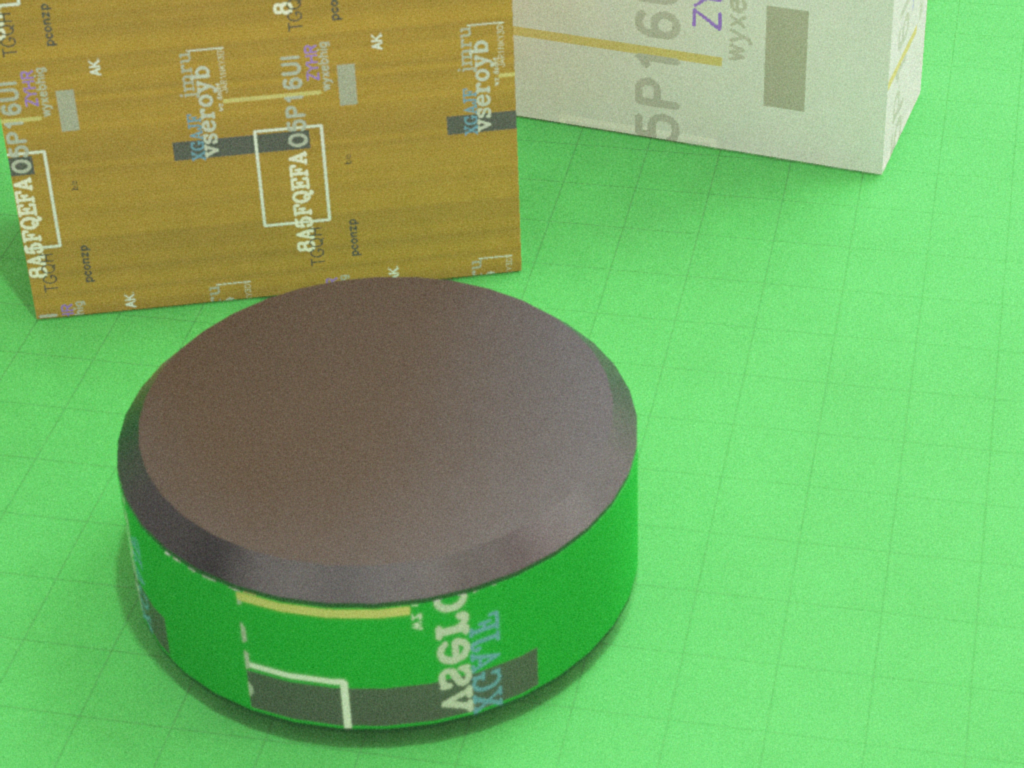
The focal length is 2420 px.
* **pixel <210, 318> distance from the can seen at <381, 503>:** 11.4cm
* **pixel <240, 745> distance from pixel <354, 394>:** 6.0cm
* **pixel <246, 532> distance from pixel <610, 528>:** 5.7cm
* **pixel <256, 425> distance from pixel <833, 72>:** 16.9cm
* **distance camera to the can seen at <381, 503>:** 37.3cm
